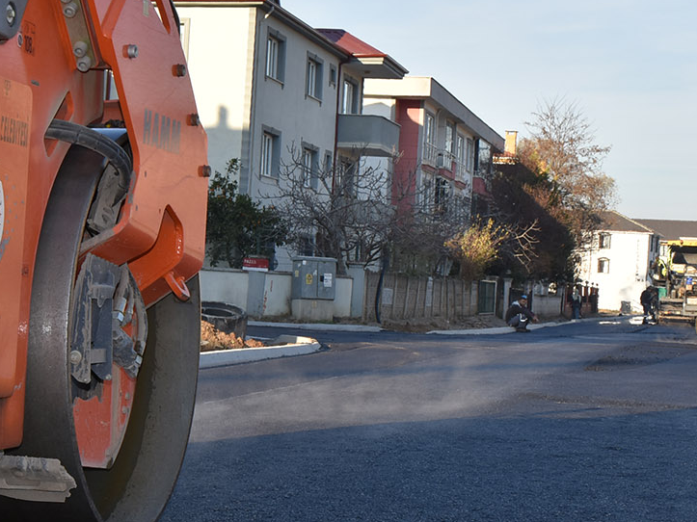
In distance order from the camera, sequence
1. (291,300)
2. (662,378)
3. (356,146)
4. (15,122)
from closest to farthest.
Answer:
(15,122), (662,378), (291,300), (356,146)

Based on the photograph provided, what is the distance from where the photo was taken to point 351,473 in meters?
7.28

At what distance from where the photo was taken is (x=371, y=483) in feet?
22.8

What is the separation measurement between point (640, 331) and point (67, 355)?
38.1 m

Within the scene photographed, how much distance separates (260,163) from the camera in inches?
1449

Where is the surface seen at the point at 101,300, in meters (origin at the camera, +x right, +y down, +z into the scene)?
(-0.90, 0.14, 4.68)

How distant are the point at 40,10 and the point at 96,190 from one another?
0.67 metres

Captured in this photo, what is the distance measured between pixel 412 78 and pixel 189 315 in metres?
47.6

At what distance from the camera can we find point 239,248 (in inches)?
1279

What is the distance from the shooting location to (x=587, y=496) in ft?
22.9

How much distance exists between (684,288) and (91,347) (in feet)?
159

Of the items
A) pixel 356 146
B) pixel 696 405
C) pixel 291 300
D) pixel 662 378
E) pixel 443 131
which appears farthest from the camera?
pixel 443 131

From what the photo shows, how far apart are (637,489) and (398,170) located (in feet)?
142

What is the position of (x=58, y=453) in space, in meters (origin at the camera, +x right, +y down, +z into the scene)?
(-0.91, 0.61, 4.05)

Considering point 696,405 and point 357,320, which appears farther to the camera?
point 357,320

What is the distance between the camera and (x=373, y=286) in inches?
1386

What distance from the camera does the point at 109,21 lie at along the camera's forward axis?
4.45 meters

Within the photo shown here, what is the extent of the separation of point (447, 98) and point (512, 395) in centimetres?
4243

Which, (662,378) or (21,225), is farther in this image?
(662,378)

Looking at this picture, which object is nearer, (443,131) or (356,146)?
(356,146)

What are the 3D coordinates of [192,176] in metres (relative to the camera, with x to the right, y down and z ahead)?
(-0.65, -0.35, 5.36)

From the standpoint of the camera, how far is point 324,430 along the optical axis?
369 inches

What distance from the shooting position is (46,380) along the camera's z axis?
13.1 ft
